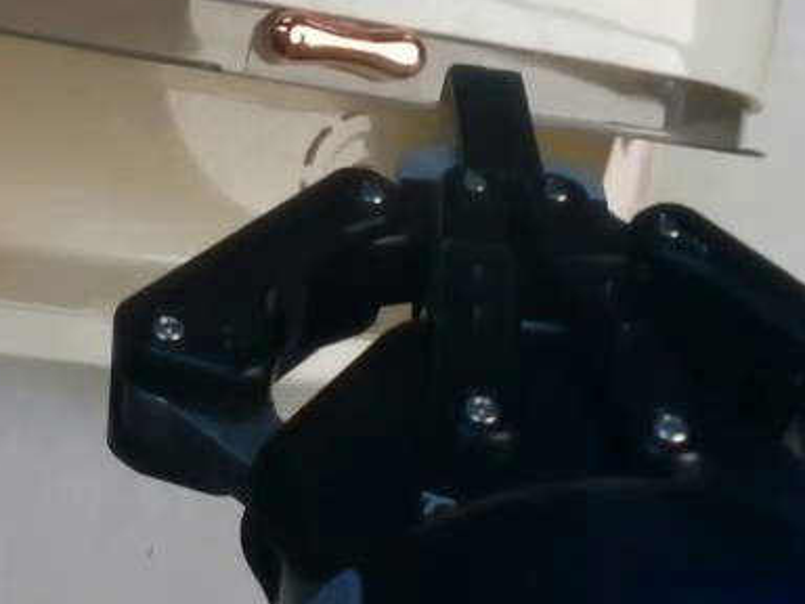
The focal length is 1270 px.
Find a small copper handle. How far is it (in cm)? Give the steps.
Position in the image: (292, 38)
Endpoints: (259, 32), (425, 59)
Size in the image = √((425 − 259)² + (59 − 32)²) = 168 px
Actual size ≈ 4.5 cm
Depth = focal length × actual size / size in the image = 1270 × 4.5 / 168 = 34.0 cm
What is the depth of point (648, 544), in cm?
11.8
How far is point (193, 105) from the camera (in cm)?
60.1
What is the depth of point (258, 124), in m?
0.609
